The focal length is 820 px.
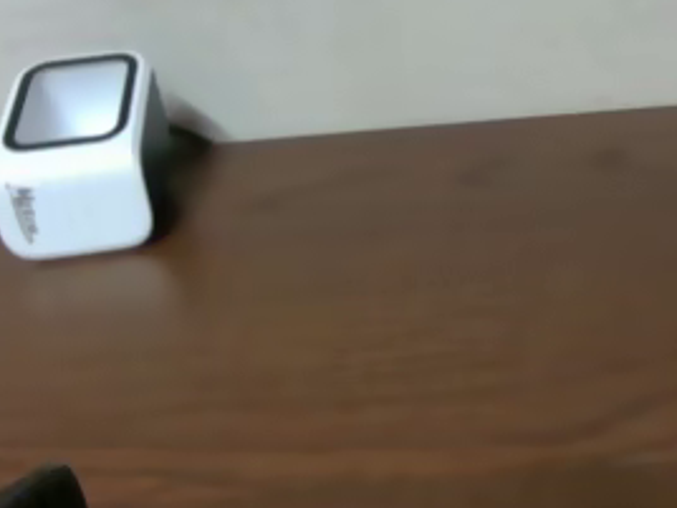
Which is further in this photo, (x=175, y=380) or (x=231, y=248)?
(x=231, y=248)

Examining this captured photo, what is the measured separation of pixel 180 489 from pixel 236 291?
0.137 metres

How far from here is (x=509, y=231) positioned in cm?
46.3

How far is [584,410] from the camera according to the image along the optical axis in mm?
332

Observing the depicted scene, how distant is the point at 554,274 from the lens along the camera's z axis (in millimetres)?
418

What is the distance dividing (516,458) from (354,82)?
1.162 feet

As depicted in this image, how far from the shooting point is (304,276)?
46.2cm

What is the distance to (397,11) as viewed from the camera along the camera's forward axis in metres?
0.569

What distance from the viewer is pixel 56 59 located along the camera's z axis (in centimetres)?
56.3

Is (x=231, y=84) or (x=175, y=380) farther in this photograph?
(x=231, y=84)

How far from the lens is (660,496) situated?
0.287 meters

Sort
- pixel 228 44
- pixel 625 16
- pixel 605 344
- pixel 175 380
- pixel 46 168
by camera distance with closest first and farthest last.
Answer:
1. pixel 605 344
2. pixel 175 380
3. pixel 46 168
4. pixel 625 16
5. pixel 228 44

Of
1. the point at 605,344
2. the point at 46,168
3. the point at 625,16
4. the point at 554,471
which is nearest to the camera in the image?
the point at 554,471

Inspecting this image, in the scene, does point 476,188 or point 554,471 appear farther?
point 476,188

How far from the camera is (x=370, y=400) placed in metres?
0.364

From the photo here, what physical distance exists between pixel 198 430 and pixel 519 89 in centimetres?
34.8

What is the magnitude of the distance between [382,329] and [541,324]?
78 millimetres

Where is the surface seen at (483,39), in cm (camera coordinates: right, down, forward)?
(10.3, -15.2, 57.0)

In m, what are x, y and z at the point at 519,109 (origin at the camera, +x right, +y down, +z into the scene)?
(0.134, -0.107, 0.595)

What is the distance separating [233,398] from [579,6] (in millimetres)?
358

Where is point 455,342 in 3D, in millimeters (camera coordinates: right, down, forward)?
(57, 42, 387)

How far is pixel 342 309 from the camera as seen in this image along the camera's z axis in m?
0.427

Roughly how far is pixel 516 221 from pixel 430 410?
6.40 inches
